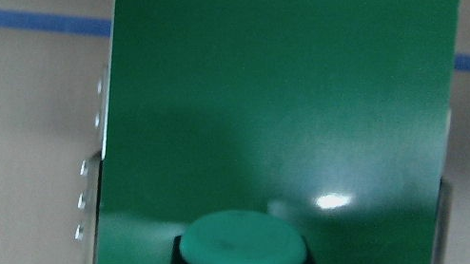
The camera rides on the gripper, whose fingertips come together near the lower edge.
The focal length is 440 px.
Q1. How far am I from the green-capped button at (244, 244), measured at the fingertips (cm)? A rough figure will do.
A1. 2

